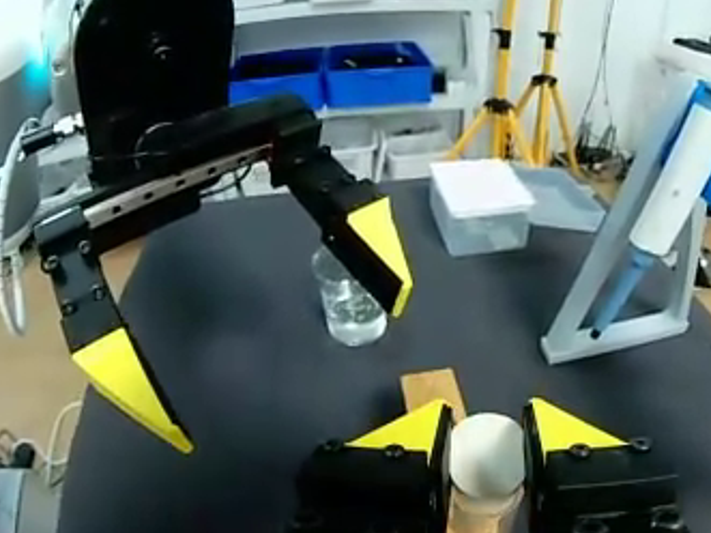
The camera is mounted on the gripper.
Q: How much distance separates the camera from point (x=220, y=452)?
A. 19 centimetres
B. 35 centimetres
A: B. 35 centimetres
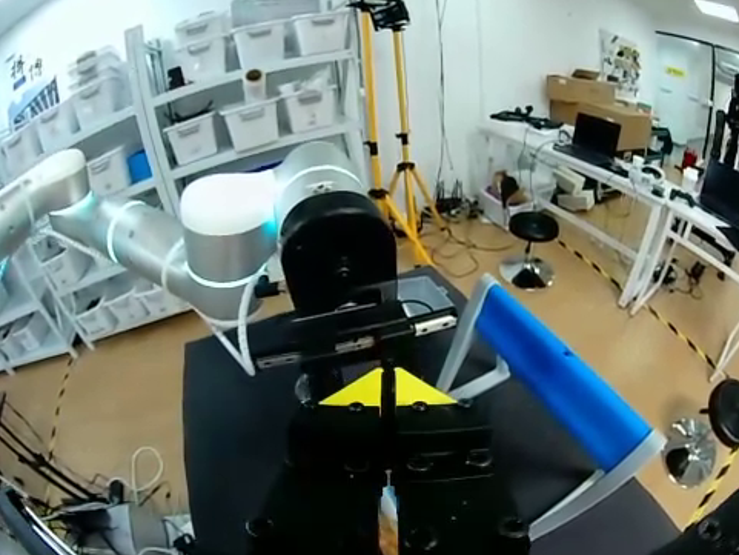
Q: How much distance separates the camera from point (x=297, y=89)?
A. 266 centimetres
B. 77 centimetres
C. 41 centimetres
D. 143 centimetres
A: D. 143 centimetres
